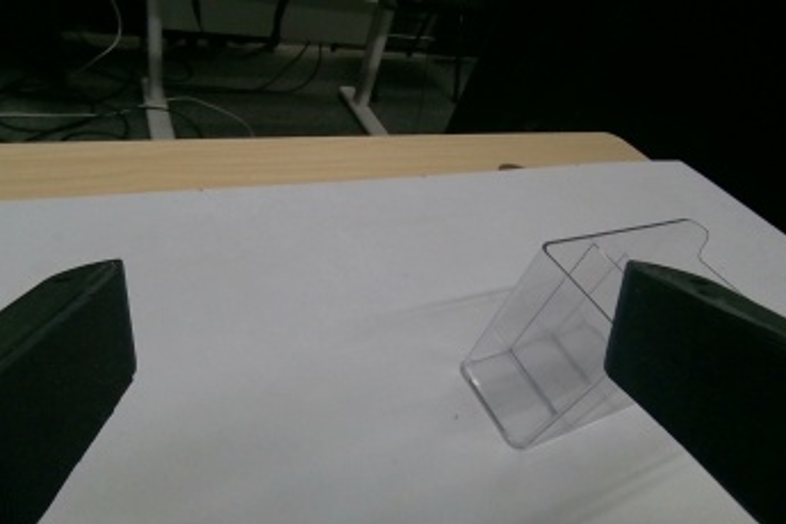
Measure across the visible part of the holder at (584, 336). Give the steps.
Real size ≈ 15.4 cm
Edge pixels: (499, 430), (672, 221)
Size in pixels = √((672 − 499)² + (430 − 221)²) = 271 px
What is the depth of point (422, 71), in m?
2.320
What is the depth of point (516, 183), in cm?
47.9
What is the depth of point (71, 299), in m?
0.074
